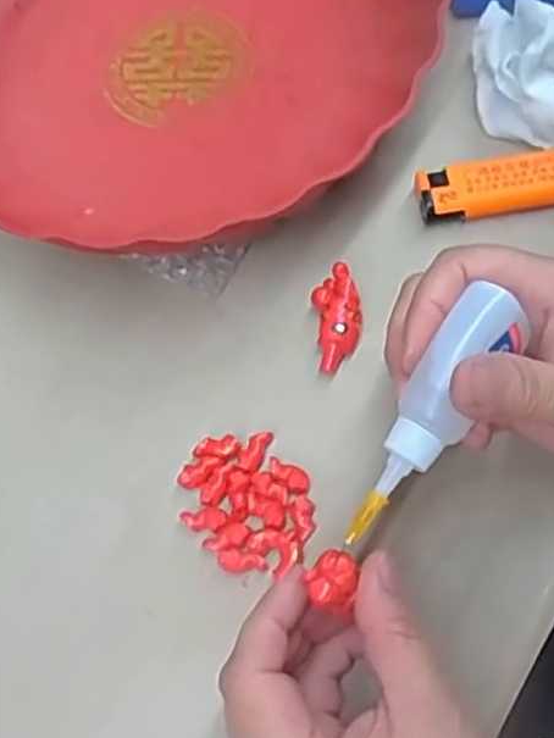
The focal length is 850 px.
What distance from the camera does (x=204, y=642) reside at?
30.9 centimetres

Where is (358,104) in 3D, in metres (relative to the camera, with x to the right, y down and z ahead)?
(0.036, -0.118, 0.376)

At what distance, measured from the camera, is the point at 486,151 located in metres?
0.375

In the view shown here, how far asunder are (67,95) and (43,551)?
211 millimetres

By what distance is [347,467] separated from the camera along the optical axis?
12.86 inches

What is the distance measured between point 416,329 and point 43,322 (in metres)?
0.173

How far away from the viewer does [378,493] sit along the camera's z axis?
0.266 m

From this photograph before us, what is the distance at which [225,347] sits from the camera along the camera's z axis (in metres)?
0.352

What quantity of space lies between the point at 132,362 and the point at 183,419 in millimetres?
34

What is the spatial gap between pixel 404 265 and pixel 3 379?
17.4cm

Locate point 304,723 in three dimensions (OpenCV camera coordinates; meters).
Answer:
(0.008, 0.100, 0.236)

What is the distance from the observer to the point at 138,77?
40.3cm

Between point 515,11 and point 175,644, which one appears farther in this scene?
point 515,11

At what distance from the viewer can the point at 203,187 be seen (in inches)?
14.75

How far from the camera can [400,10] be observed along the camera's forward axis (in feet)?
1.238

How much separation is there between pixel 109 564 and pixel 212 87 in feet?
0.721

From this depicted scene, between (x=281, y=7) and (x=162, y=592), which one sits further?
(x=281, y=7)

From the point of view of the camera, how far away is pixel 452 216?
1.171 ft

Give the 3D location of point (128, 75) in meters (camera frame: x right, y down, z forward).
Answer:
(-0.069, -0.138, 0.403)

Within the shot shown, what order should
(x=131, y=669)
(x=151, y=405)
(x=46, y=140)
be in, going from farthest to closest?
(x=46, y=140), (x=151, y=405), (x=131, y=669)

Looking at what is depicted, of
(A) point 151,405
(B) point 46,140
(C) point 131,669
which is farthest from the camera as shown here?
(B) point 46,140

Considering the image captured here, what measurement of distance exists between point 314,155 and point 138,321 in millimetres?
107

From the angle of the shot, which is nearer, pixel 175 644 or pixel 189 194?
pixel 175 644
